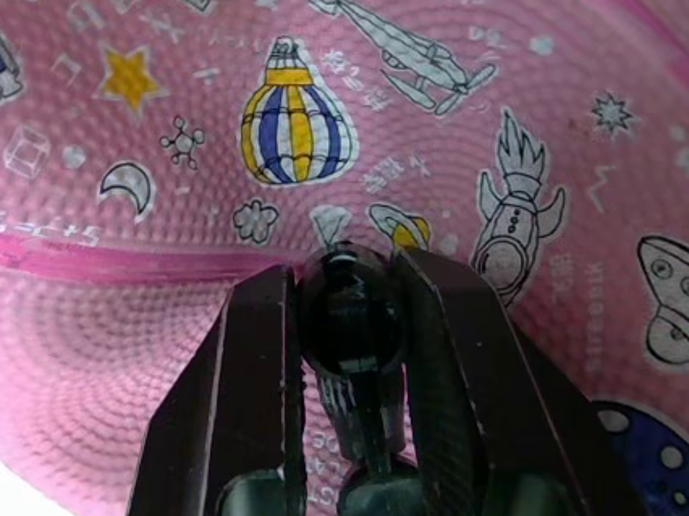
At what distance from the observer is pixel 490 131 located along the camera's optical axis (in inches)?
3.57

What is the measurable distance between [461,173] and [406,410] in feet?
0.121

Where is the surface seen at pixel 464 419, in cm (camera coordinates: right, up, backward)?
(1.2, -1.7, -6.7)

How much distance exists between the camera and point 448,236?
10.1cm

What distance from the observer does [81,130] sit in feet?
0.242

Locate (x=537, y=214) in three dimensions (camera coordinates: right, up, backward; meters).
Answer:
(0.027, 0.006, -0.090)

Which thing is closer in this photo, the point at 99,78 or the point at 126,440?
the point at 99,78

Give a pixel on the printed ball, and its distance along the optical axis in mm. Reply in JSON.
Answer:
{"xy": [542, 46], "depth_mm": 80}

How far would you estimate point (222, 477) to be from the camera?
0.195 ft

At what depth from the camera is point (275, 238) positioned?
99mm

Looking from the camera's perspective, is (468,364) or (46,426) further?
(46,426)

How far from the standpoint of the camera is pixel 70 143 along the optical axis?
0.239ft

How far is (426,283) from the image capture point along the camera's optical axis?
0.082 m

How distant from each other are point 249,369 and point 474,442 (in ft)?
0.080

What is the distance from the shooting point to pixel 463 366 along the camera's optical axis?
69mm

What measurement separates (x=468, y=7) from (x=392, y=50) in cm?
1.2

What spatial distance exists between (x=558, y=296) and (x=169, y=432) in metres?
0.055
